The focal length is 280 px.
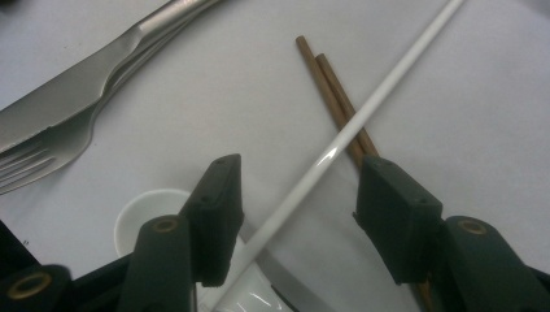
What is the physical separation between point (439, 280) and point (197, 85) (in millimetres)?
126

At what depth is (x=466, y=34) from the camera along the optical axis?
0.13 m

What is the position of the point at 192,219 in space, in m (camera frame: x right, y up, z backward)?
(-0.020, -0.015, -0.070)

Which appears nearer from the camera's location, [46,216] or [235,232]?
[235,232]

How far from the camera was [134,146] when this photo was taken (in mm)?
141

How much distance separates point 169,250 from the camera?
2.39 inches

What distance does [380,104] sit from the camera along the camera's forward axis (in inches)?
5.09

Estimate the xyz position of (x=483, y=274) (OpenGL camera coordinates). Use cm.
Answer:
(3.8, -2.1, -5.0)

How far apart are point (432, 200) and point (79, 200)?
15.6cm

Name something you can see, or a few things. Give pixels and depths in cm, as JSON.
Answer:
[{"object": "white ceramic spoon", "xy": [130, 222], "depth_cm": 11.5}, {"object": "brown chopsticks", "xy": [334, 98], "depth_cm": 13.0}]

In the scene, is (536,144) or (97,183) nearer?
(536,144)

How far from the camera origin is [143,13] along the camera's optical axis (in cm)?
15.0

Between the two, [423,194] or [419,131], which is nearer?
[423,194]

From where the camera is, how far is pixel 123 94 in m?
0.14

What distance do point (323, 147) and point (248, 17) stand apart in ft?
0.25

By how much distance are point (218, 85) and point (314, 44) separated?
51mm

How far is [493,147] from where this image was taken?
0.12 metres

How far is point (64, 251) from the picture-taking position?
13.9 cm
